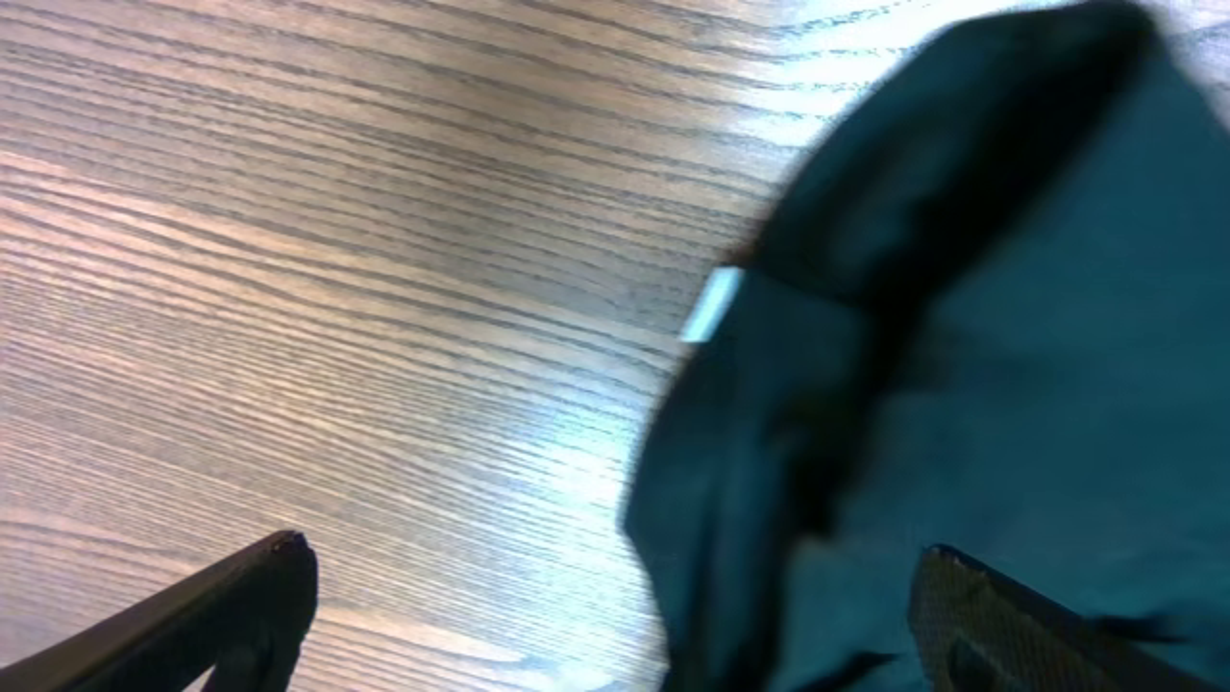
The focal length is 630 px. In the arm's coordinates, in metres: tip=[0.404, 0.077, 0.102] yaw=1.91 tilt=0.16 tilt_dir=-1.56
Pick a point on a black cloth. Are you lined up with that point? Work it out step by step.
Black cloth: at (954, 383)
Spot straight below the gripper: (668, 321)
Offset right in the picture ≈ 0.088 m
Offset up in the picture ≈ -0.013 m
Picture right, in the arm's axes = (cos(yaw), sin(yaw)) = (cos(1.91), sin(1.91)) = (-0.333, 0.943)
Picture up, in the arm's axes = (-sin(yaw), cos(yaw)) = (-0.943, -0.333)
Move = offset right × picture right + offset up × picture up = 0.088 × (-0.333, 0.943) + (-0.013) × (-0.943, -0.333) = (-0.017, 0.087) m
Goal = tip + move = (0.404, 0.077) + (-0.017, 0.087) = (0.387, 0.164) m
Length of the move = √((-0.017)² + 0.087²) = 0.089 m
Lined up (within 0.02 m)? 0.089 ≥ 0.02, so no
